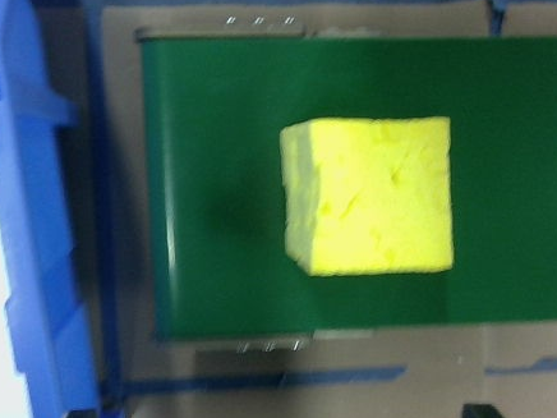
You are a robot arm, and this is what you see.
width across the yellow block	7.4 cm.
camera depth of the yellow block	25.4 cm.
